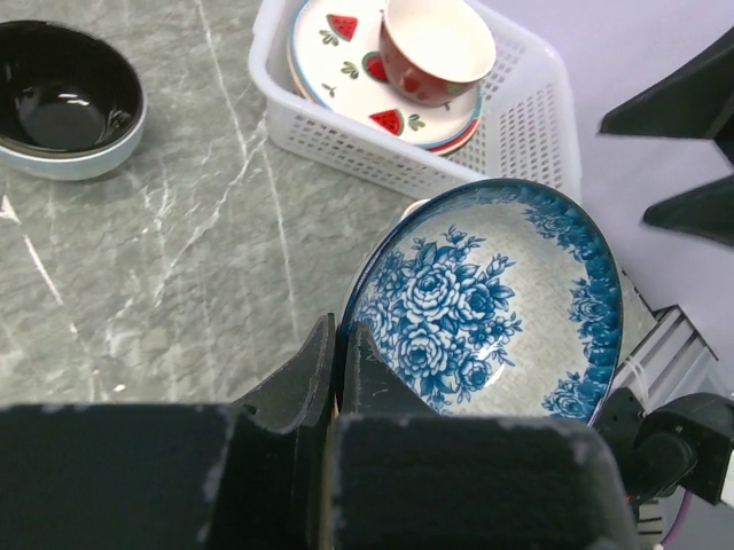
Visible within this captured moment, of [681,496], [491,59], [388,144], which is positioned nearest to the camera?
[388,144]

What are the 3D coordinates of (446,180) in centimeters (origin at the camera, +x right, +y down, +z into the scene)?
(7.8, -9.3, 42.9)

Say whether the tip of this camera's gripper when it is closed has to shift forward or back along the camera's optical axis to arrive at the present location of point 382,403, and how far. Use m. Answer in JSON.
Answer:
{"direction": "back", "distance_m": 0.069}

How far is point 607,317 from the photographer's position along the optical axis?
177 mm

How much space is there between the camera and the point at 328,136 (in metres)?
0.40

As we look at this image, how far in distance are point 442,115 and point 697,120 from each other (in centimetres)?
23.8

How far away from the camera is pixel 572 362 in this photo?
0.19 metres

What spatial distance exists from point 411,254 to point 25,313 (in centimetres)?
30.0

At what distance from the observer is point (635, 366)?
0.55m

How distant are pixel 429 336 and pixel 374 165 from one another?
285 mm

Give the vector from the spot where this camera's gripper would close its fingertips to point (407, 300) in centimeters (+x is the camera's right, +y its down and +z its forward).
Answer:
(2.3, -0.8, 3.6)

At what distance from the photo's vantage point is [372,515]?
30mm

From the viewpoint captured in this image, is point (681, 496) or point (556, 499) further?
point (681, 496)

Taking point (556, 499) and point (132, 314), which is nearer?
point (556, 499)

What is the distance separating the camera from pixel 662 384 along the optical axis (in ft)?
1.83

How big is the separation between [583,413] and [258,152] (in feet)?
1.24

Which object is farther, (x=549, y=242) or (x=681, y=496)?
(x=681, y=496)

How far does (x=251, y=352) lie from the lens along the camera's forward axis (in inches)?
14.71

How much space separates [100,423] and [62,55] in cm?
41.6

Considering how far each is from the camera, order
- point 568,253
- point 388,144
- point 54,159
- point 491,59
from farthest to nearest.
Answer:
point 491,59
point 388,144
point 54,159
point 568,253

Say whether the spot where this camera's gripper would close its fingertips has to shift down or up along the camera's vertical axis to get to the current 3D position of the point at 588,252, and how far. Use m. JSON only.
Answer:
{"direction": "up", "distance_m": 0.027}

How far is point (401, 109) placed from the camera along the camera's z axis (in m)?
0.45

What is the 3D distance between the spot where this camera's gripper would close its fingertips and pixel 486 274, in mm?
74

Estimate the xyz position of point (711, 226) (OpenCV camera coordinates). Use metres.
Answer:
(0.174, -0.026, 0.224)

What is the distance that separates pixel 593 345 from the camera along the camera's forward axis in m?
0.18

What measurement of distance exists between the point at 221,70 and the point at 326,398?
475mm

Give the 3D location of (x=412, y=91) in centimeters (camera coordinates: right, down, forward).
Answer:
(4.5, -17.9, 42.9)
